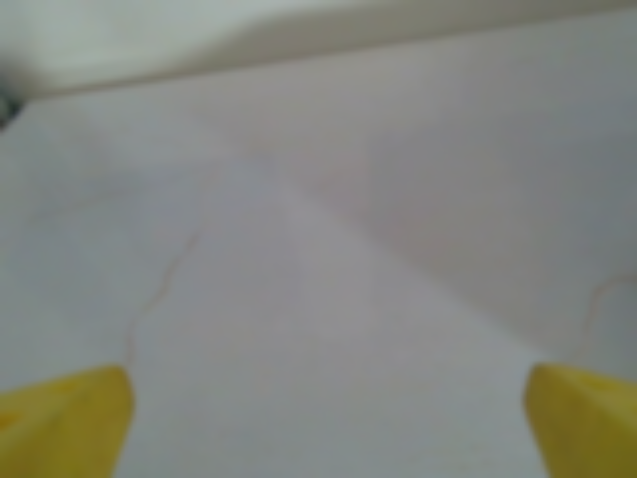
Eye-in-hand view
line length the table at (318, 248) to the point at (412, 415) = 99 mm
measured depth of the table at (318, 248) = 219 mm
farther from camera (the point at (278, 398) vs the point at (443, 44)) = the point at (443, 44)
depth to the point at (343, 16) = 399 mm
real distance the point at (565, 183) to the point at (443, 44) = 214 mm
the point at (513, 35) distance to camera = 369 mm
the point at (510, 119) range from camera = 279 mm
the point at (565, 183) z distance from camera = 228 mm
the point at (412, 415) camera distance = 154 mm
